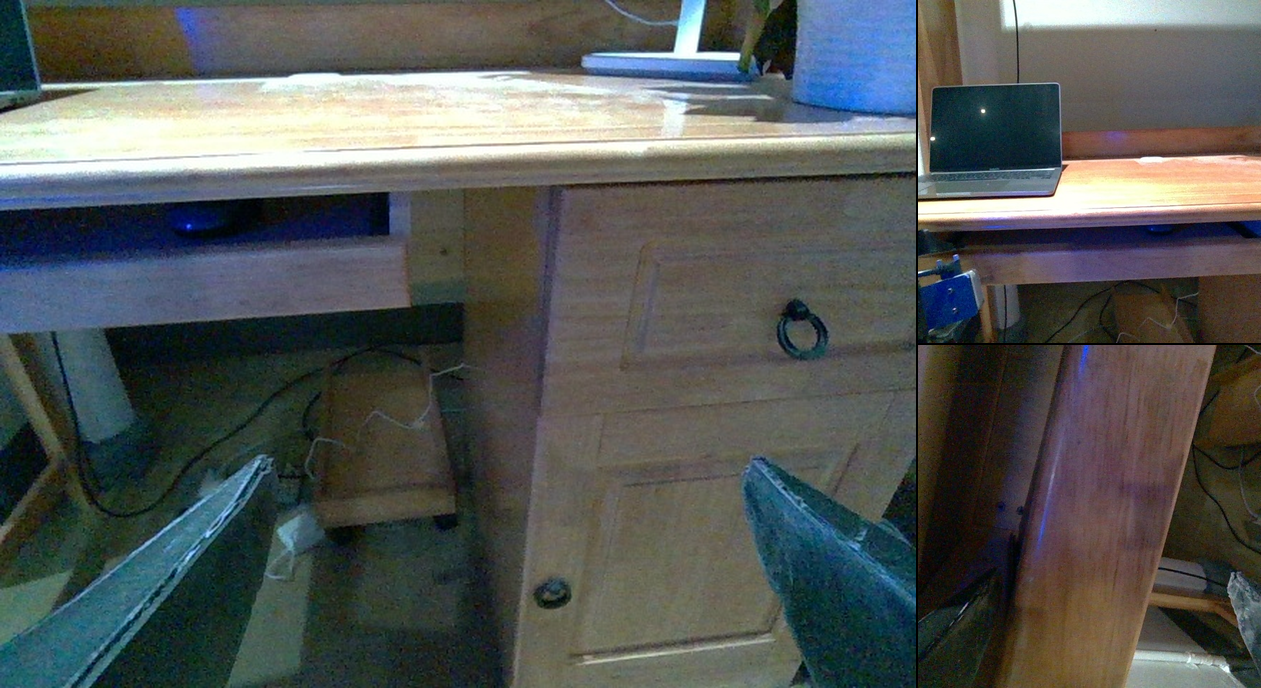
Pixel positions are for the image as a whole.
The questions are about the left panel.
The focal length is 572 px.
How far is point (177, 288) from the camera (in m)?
0.372
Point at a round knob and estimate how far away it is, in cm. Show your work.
Location: (550, 593)
Edges: (533, 593), (572, 593)
Size in pixels = 572 - 533 = 39 px
True size ≈ 4.3 cm
Distance = focal length · true size / size in pixels = 572 · 4.3 / 39 = 63.1 cm
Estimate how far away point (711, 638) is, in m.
0.688
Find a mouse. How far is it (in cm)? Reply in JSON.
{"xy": [209, 219], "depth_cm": 36.9}
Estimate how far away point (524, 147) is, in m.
0.355
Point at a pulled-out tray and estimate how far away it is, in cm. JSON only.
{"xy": [216, 280], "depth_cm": 37.2}
